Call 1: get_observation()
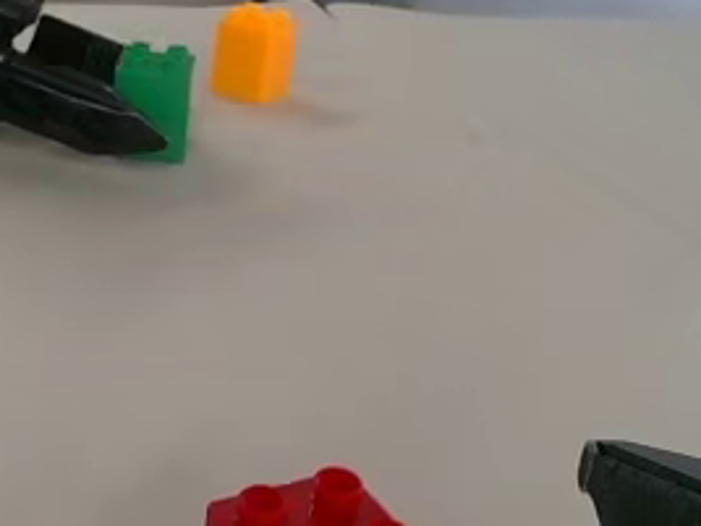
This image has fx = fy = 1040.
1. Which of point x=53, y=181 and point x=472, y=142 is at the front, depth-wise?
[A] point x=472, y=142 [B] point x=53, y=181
B
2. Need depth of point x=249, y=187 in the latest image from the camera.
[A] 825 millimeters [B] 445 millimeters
B
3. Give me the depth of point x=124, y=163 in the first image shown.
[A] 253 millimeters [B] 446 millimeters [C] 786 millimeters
B
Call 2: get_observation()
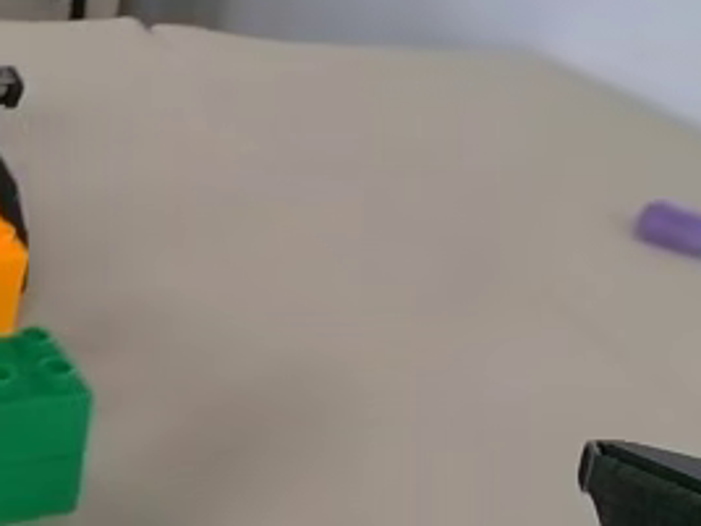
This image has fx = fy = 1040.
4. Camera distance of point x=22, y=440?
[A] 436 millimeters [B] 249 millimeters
B
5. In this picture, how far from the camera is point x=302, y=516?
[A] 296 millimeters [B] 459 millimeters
A
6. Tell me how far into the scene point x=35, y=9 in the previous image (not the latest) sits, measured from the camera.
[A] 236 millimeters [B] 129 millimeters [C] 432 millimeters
C
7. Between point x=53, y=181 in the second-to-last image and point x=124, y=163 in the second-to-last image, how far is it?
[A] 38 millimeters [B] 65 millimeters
A
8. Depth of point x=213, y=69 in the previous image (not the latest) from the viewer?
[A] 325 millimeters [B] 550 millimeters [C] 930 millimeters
B
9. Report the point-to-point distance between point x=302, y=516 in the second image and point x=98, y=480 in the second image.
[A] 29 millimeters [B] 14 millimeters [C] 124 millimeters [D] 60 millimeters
D
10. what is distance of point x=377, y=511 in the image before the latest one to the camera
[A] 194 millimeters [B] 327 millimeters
A
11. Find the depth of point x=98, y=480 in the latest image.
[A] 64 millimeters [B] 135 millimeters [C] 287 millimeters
C
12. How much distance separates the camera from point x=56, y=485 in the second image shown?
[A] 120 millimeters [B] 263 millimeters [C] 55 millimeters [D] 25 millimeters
B
